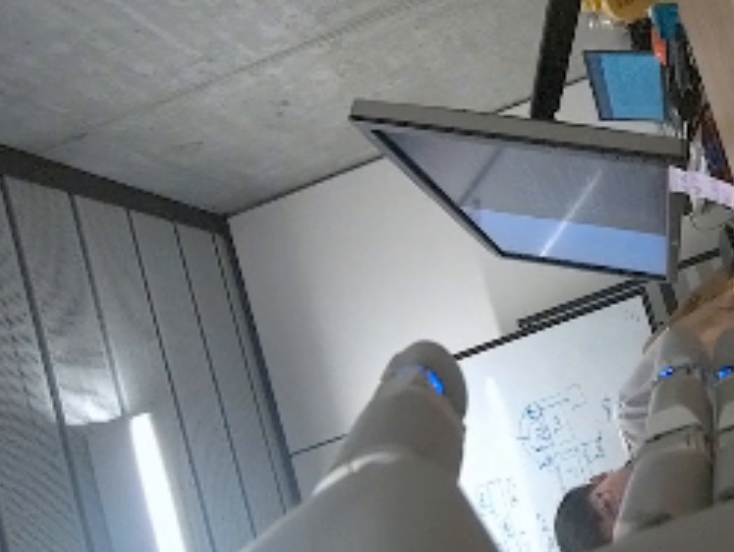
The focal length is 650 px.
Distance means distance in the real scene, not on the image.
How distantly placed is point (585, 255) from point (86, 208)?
5.283 feet

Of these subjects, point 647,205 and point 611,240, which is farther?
point 611,240

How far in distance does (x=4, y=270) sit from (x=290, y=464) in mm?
1065

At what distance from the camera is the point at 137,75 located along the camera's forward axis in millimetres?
1911

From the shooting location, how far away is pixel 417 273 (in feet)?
8.26

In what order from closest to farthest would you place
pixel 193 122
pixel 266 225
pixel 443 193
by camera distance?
pixel 443 193, pixel 193 122, pixel 266 225

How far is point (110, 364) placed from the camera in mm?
2120

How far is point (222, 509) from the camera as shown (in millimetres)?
2256

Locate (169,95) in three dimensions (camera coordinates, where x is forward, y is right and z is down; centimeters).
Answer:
(201.8, -46.3, -42.3)

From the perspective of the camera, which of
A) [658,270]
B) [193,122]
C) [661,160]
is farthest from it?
[193,122]

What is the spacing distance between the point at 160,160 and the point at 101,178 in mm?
173

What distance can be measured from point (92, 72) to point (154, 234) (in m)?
0.68

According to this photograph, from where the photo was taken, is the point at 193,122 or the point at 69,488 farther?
the point at 193,122

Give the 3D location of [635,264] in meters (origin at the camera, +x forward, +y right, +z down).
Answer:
(1.083, 0.466, -0.024)

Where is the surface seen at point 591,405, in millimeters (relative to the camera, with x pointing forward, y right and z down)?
(1958, 697, 376)

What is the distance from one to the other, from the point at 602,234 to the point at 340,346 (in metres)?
1.71

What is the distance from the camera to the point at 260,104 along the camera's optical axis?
2.13m

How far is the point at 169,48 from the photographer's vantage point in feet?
5.98

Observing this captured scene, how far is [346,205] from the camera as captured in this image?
8.699 feet

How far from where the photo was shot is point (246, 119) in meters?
2.20

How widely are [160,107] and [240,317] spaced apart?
2.743 ft

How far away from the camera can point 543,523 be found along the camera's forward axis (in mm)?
1968

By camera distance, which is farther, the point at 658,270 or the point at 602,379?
the point at 602,379
